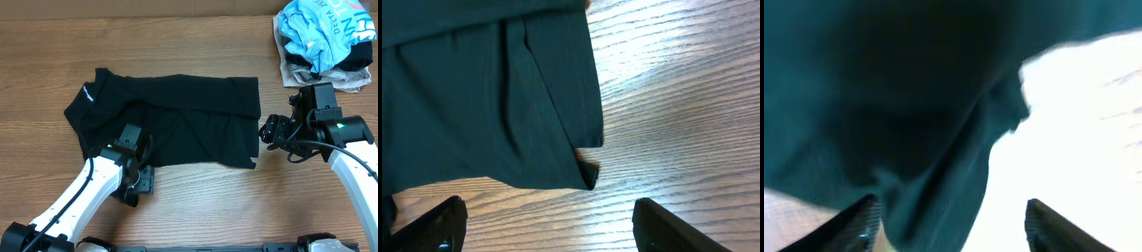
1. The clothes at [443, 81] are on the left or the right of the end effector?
left
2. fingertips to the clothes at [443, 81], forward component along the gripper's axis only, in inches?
7.6
